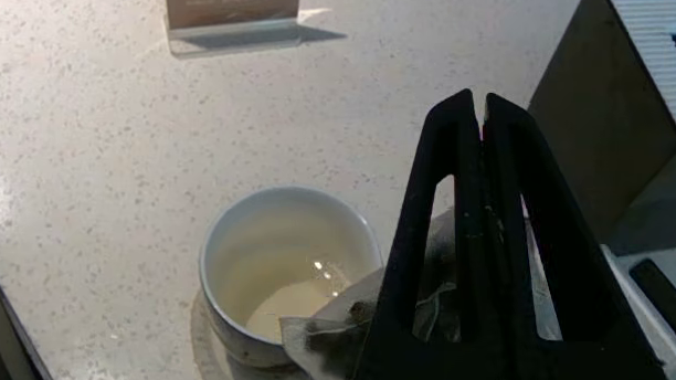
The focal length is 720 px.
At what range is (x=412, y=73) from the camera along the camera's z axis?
57.2 centimetres

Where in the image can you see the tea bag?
(346,329)

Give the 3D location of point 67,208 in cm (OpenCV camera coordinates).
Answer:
(-16.9, 1.1, 47.7)

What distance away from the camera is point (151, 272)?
462mm

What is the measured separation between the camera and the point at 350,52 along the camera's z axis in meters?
0.577

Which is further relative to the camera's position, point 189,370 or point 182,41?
point 182,41

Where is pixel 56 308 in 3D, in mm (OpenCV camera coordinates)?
(-162, 69, 443)

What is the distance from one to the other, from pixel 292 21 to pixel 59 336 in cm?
29.1

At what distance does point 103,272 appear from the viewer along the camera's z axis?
45.8cm

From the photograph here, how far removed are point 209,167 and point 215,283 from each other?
5.68 inches

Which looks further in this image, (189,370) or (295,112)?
(295,112)

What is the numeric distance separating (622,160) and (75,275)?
0.341m

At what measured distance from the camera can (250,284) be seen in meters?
0.422

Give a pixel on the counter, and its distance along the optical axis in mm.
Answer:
[40,80], 524 mm

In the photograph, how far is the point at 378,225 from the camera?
49.7 cm

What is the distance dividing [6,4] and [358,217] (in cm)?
34.1

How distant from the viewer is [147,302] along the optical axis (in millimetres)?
452

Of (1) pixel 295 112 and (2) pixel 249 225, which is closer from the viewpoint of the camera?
(2) pixel 249 225

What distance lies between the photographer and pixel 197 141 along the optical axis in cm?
51.6
